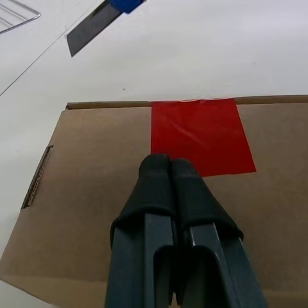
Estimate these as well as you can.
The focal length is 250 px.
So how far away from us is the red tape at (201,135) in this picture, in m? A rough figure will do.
0.12
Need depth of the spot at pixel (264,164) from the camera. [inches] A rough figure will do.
4
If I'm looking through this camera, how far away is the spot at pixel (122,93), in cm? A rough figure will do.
26
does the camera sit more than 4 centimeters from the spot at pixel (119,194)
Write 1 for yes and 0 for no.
1
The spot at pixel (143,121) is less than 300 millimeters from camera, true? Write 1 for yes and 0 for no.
1
